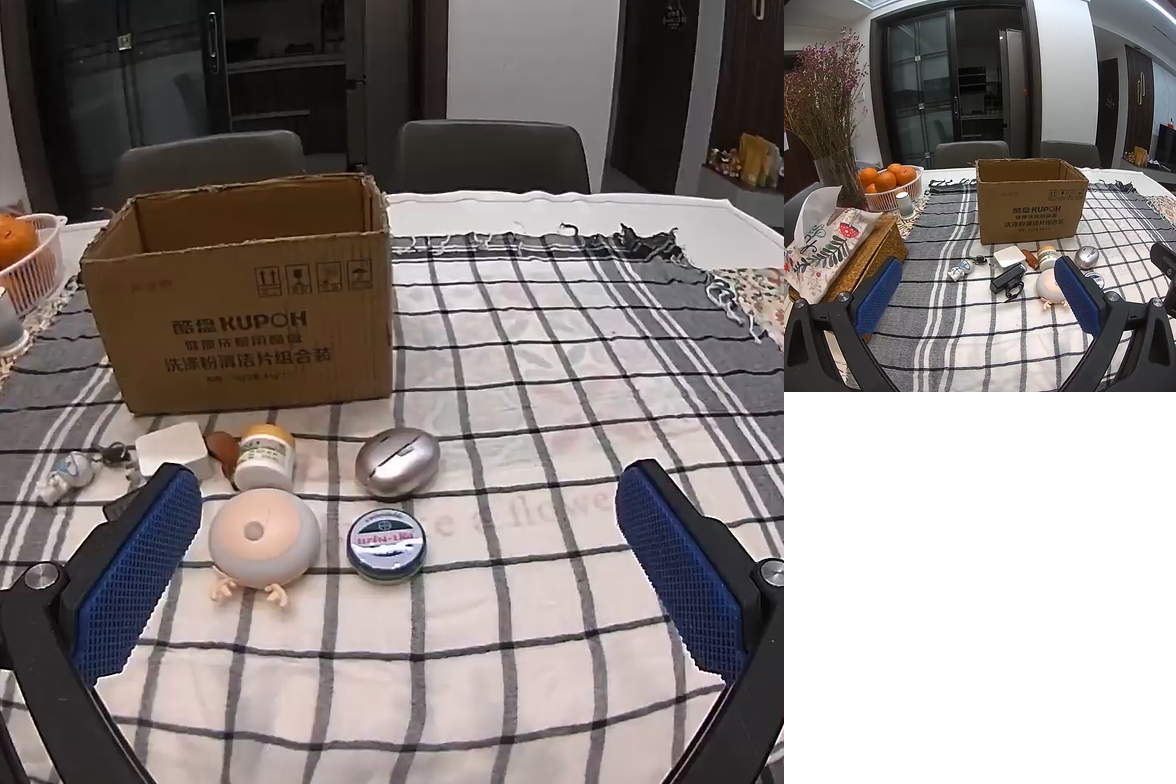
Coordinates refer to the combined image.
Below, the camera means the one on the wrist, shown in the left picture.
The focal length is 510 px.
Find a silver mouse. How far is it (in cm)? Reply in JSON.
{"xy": [397, 464], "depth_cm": 32.7}
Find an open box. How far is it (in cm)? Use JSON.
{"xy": [242, 305], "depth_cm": 34.7}
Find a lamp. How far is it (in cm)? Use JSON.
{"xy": [265, 536], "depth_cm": 27.2}
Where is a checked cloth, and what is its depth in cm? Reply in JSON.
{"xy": [565, 644], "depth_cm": 23.9}
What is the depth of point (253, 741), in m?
0.19
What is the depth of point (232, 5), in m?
3.05
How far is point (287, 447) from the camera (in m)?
0.34
